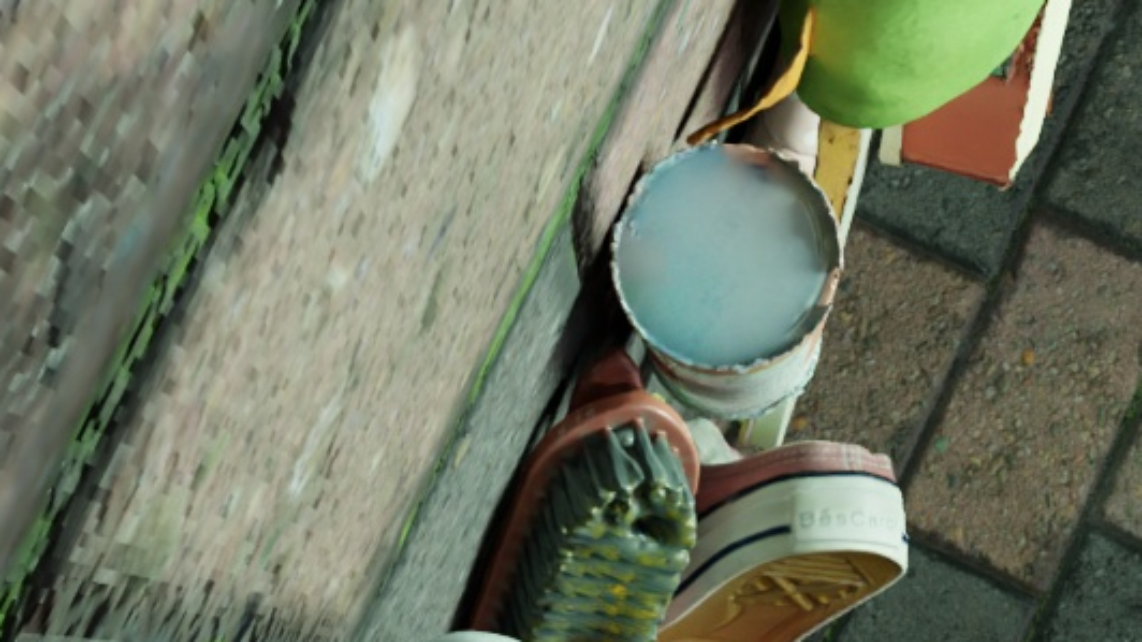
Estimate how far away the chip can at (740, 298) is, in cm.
68.0
